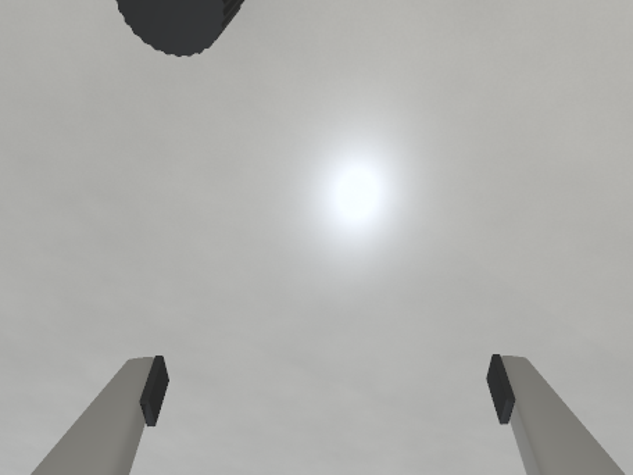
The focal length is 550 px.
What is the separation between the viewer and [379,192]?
0.686ft

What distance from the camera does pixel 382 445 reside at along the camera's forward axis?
12.96 inches

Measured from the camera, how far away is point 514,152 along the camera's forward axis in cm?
18.8

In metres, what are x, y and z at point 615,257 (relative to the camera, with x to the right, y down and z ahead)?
(0.116, 0.008, 0.209)

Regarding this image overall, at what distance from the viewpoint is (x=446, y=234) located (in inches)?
8.52

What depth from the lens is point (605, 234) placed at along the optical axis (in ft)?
0.666

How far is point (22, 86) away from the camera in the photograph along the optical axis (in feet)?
0.680

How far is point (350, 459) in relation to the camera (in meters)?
0.347

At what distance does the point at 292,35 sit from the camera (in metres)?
0.177

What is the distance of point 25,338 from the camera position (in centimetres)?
31.7

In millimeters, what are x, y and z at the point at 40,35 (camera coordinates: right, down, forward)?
(-91, -67, 193)
